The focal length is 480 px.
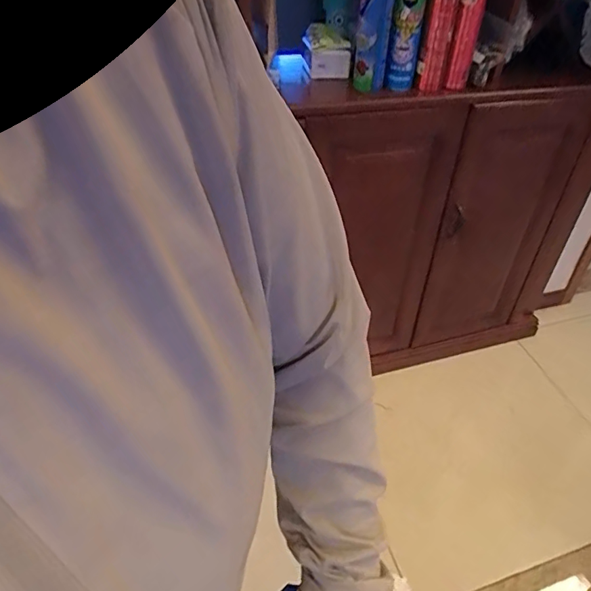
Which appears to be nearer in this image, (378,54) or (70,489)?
(70,489)

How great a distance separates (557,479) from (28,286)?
5.544ft

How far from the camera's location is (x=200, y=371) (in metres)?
0.189

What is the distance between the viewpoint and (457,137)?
1.109 meters

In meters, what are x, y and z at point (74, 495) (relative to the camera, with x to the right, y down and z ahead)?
(-0.072, 0.066, 0.159)

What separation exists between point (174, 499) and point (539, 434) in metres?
1.678

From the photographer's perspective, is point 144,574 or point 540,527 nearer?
point 144,574

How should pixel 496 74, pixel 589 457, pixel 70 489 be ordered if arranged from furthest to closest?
pixel 589 457
pixel 496 74
pixel 70 489

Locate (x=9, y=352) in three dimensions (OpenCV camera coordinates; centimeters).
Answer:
(-8.3, 1.7, 14.5)

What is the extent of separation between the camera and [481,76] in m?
1.069

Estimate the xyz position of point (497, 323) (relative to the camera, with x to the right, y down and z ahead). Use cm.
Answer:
(73.3, 10.2, 170.5)

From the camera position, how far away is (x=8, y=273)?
145mm

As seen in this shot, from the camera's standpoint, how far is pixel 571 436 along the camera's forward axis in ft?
5.033

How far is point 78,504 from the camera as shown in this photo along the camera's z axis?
160 mm

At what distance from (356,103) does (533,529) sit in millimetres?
1259

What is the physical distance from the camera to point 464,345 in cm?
182.9

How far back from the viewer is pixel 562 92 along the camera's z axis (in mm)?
1213

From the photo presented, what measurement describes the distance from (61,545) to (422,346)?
1.816 meters

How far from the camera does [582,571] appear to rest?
1192 mm

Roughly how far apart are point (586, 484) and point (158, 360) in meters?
1.669

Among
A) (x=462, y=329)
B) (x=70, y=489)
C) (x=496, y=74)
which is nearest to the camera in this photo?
(x=70, y=489)

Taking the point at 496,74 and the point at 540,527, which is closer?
the point at 496,74

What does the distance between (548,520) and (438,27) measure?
1.338m
